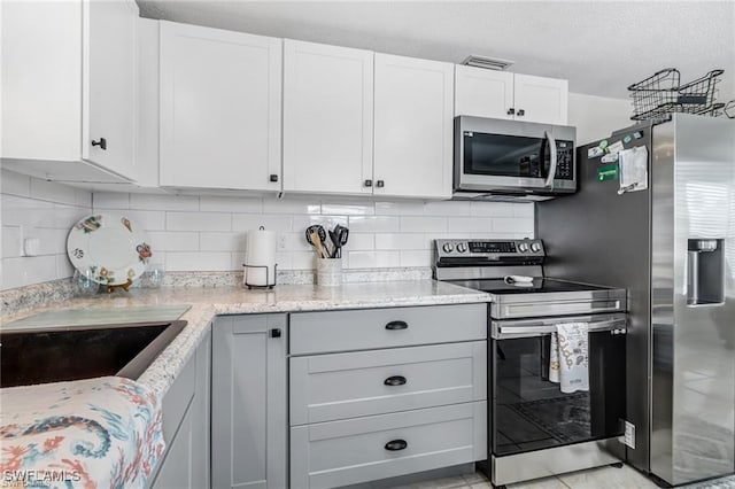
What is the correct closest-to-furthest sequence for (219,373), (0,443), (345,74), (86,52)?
(0,443) < (86,52) < (219,373) < (345,74)

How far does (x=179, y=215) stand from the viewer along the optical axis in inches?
81.1

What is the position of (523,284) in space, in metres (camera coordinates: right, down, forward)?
(0.90, 0.23, 2.19)

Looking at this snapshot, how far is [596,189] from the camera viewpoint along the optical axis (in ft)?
7.00

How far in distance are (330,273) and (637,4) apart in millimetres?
1953

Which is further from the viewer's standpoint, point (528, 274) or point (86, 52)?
point (528, 274)

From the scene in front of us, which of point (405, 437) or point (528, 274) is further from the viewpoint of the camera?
point (528, 274)

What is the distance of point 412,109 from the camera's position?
2.04 meters

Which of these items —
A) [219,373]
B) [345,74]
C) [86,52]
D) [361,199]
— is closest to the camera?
[86,52]

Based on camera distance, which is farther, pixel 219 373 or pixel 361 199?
pixel 361 199

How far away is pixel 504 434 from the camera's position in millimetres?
1822

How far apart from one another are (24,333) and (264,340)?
76 centimetres

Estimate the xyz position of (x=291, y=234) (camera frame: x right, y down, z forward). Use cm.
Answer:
(-45, -6, 221)

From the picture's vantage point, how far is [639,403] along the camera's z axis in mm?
1884

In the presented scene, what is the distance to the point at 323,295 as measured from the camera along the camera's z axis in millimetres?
1788

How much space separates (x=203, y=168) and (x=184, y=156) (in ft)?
0.32

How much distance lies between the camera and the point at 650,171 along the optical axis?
71.6 inches

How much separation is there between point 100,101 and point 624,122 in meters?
3.34

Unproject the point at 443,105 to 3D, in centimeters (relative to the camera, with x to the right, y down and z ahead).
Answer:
(42, -77, 209)

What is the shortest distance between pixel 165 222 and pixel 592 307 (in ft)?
7.42

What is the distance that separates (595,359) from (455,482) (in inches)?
37.0

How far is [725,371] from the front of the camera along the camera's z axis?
1855 mm

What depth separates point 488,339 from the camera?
1834 millimetres
